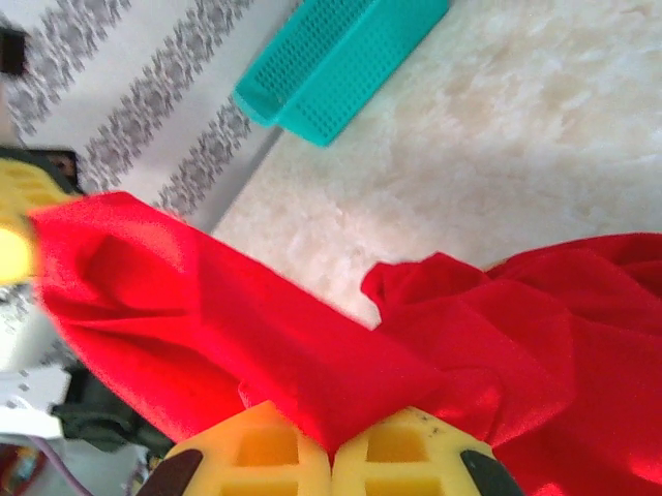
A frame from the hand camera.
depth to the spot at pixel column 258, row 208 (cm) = 68.2
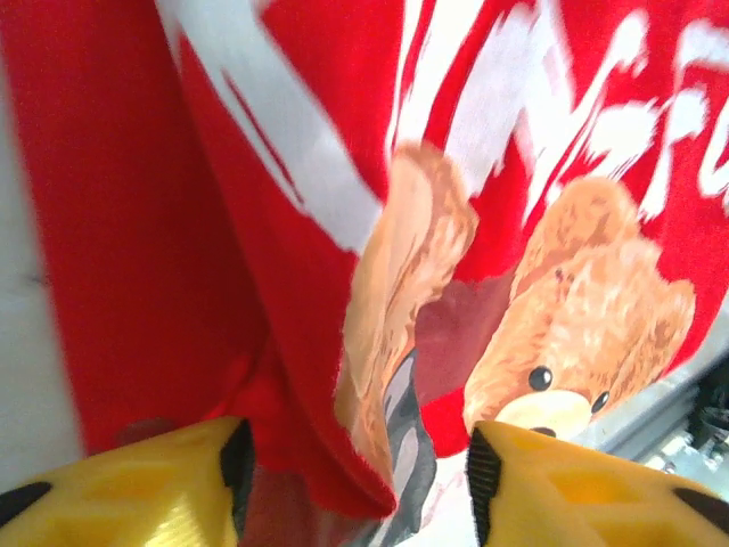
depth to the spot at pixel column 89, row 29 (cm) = 7.0
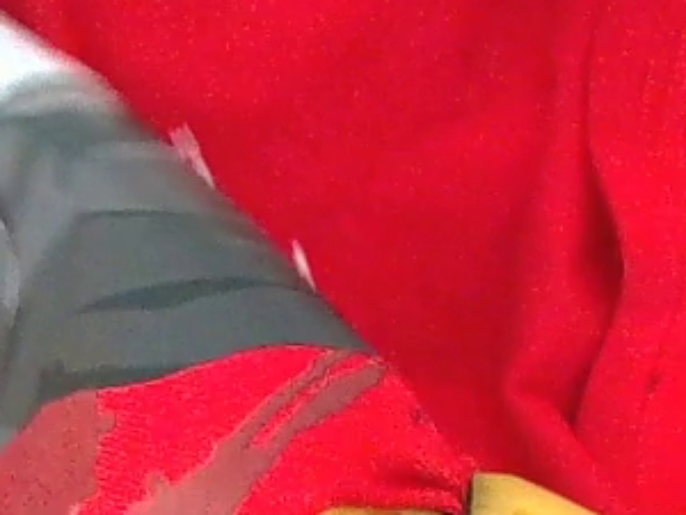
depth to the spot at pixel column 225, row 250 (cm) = 11.2
